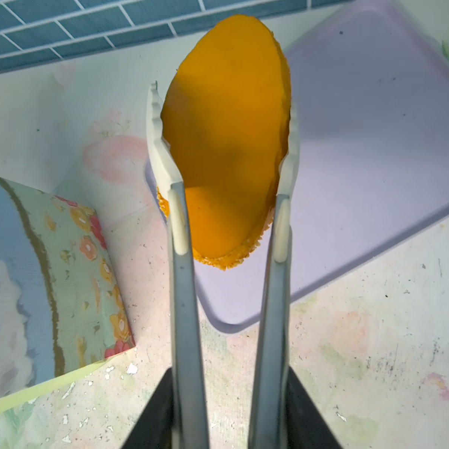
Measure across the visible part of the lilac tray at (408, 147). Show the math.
True size ≈ 27.5 cm
Edge pixels: (302, 37), (413, 234)
Size in pixels = √((413 − 302)² + (234 − 37)²) = 226 px
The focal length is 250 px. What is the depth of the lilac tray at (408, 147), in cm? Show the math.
Distance from the camera = focal length × true size ÷ size in pixels = 250 × 27.5 ÷ 226 = 30.4 cm
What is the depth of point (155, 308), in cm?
35.4
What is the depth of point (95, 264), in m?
0.333
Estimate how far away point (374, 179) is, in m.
0.299
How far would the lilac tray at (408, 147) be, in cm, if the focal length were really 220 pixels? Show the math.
Distance from the camera = focal length × true size ÷ size in pixels = 220 × 27.5 ÷ 226 = 26.8 cm
